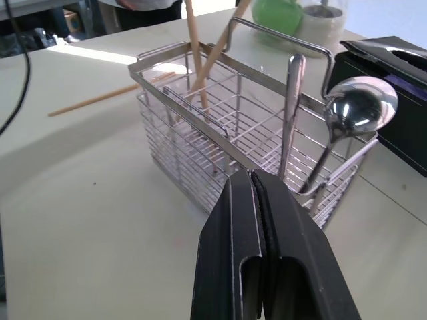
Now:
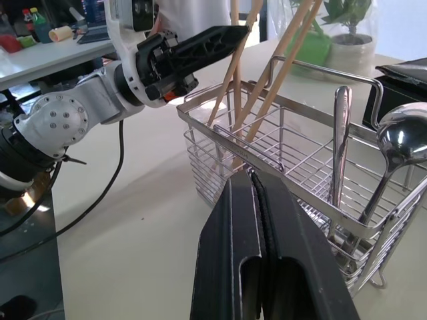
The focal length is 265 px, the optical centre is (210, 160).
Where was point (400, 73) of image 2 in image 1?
[361, 49]
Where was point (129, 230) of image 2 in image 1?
[80, 194]
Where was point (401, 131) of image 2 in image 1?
[346, 104]
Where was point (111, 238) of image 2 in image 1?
[61, 202]
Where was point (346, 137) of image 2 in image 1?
[297, 107]
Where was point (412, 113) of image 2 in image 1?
[359, 87]
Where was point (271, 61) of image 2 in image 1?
[229, 23]
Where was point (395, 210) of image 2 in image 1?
[327, 179]
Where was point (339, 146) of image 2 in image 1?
[289, 116]
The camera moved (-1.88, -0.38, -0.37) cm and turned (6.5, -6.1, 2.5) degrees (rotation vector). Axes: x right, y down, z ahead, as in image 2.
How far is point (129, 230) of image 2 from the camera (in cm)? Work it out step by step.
Match in image 1: (80, 194)
Lens distortion: small
Without the rotation = (80, 194) rotated by (-6.5, 6.1, -2.5) degrees = (113, 228)
Parallax in x = 113 − 129 = -16 px
Pixels from centre = 113 − 210 = -97 px
Depth = (focal length × move right − pixels from centre × move ahead) ÷ parallax = (265 × (-1.88) − (-97) × (-0.37)) ÷ (-16) = (-498.2 − 35.89) ÷ (-16) = -534.09 ÷ (-16) = 33.4 cm
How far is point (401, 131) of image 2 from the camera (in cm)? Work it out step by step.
Match in image 1: (346, 104)
Lens distortion: small
Without the rotation = (346, 104) rotated by (-6.5, 6.1, -2.5) degrees = (379, 126)
Parallax in x = 379 − 401 = -22 px
Pixels from centre = 379 − 210 = 169 px
Depth = (focal length × move right − pixels from centre × move ahead) ÷ parallax = (265 × (-1.88) − 169 × (-0.37)) ÷ (-22) = (-498.2 − (-62.53)) ÷ (-22) = -435.67 ÷ (-22) = 19.8 cm
